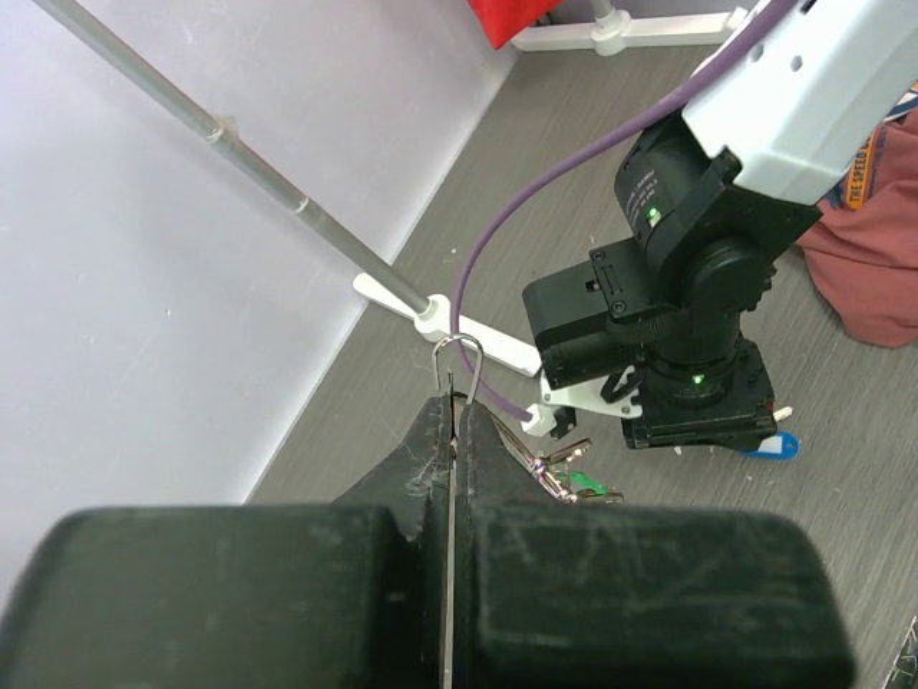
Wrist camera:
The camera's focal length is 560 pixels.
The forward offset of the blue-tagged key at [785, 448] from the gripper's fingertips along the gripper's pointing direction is 14cm.
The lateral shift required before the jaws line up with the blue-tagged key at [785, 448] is 27cm to the right.
